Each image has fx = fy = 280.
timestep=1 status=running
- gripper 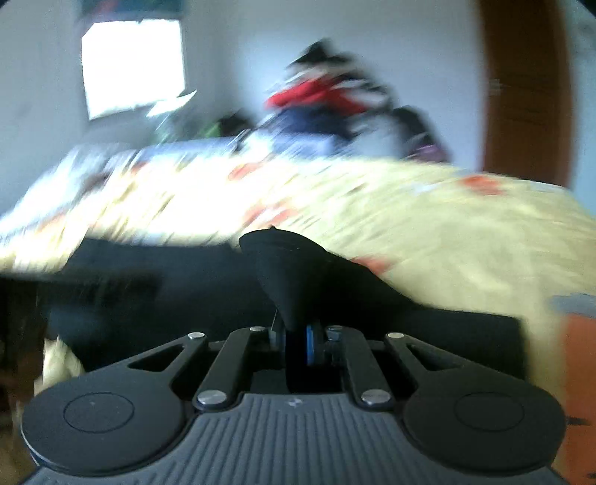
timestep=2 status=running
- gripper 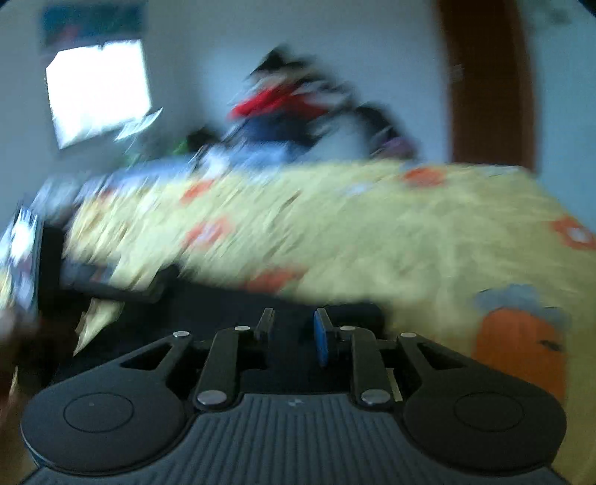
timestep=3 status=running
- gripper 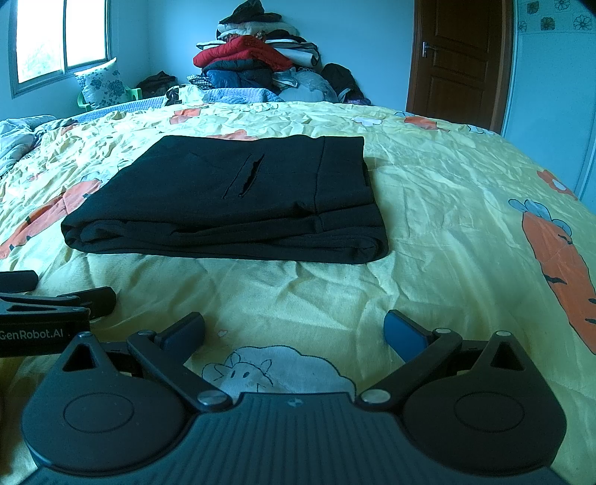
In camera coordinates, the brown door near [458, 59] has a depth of 1.6 metres.
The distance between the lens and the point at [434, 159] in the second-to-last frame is 2.1 metres.
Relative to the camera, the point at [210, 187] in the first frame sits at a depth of 0.6 metres.
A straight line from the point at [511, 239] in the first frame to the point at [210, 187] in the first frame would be 0.6 metres long.
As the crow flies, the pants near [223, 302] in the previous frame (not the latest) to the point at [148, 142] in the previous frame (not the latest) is 2.5 metres.
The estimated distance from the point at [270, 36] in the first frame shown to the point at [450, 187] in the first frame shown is 2.7 metres.
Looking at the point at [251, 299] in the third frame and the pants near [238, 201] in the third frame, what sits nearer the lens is the point at [251, 299] in the third frame.
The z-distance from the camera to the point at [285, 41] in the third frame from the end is 2.1 metres.
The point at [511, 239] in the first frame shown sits 0.3 metres from the camera.
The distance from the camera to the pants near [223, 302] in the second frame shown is 0.2 metres.
